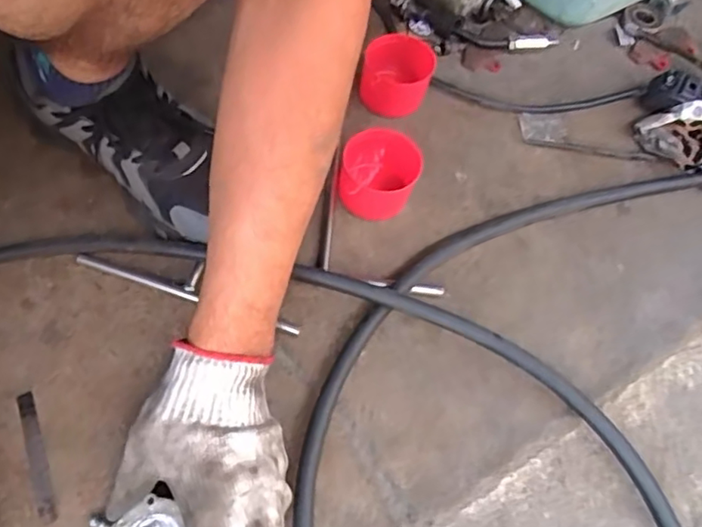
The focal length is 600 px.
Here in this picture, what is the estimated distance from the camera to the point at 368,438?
1.489ft

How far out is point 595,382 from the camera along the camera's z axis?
506 mm

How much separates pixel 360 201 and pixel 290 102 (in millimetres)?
201

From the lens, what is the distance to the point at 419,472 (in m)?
0.449

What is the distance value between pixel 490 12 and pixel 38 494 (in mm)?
623

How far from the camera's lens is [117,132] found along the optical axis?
444mm

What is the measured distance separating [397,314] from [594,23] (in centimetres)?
44.0

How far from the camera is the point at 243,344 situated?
0.382 meters

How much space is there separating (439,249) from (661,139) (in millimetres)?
269

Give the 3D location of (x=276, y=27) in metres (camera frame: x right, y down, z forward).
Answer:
(-0.044, -0.133, 0.329)

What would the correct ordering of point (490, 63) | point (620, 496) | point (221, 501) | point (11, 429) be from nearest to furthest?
point (221, 501), point (11, 429), point (620, 496), point (490, 63)

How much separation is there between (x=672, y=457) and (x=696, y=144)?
294 mm

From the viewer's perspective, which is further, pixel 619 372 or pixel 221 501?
pixel 619 372

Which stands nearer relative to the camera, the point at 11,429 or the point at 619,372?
the point at 11,429

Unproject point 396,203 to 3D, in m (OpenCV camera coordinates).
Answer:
(0.035, -0.053, 0.532)

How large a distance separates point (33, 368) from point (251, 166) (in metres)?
0.248

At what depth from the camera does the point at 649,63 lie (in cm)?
68.6

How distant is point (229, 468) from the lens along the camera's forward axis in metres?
0.358

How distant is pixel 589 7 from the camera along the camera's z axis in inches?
26.25

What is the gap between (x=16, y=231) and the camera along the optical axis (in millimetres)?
489

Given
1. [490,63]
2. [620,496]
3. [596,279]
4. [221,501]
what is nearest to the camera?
[221,501]

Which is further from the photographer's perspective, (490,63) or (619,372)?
(490,63)

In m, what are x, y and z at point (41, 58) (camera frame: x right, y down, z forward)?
(-0.230, -0.152, 0.409)
